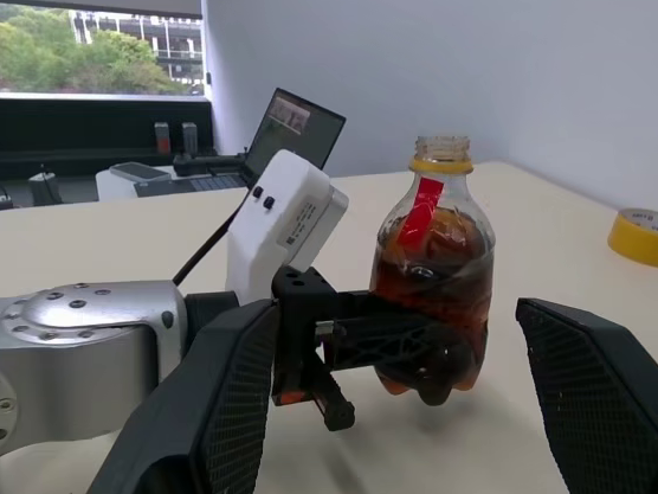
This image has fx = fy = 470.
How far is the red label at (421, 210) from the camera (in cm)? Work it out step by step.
Actual span ≈ 4.1 cm
Opposite edges: (406, 250), (433, 180)
Span in pixels = √((433 - 406)² + (250 - 180)²) = 75 px
Depth = focal length · actual span / span in pixels = 470 · 4.1 / 75 = 25.7 cm
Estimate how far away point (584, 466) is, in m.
0.08
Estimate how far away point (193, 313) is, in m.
0.21
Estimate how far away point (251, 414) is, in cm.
8.0
